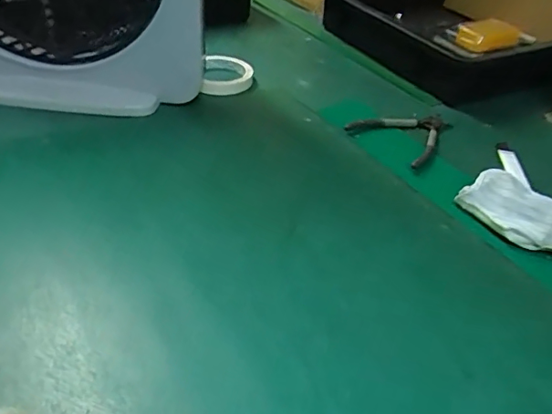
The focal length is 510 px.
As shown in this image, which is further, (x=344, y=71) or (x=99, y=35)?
(x=344, y=71)

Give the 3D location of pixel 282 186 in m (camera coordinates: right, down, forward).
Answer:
(0.007, -0.022, 0.551)

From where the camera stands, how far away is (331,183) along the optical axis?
0.56m

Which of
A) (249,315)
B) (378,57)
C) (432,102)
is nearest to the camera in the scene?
(249,315)

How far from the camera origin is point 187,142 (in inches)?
23.99

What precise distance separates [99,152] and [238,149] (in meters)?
0.16

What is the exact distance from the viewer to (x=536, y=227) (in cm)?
48.7

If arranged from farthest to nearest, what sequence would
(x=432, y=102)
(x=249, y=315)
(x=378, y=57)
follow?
(x=378, y=57) → (x=432, y=102) → (x=249, y=315)

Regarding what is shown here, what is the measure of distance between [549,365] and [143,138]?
47.4 centimetres

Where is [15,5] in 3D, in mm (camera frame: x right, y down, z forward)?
(-333, -259, 650)

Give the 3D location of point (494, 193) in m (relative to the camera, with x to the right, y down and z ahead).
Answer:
(0.225, -0.014, 0.521)

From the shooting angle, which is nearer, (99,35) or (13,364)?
(13,364)

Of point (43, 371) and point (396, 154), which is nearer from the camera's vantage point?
point (43, 371)

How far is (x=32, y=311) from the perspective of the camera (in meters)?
0.39

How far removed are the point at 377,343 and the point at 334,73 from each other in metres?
0.48

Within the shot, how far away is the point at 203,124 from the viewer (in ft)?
2.12

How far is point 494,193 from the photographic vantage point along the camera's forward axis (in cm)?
52.1

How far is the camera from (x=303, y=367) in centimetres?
37.7

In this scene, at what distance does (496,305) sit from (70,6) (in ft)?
1.91

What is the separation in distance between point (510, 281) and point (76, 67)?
0.55m

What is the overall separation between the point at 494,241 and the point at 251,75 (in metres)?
0.40

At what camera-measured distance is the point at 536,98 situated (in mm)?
764

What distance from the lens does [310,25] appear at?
909 millimetres
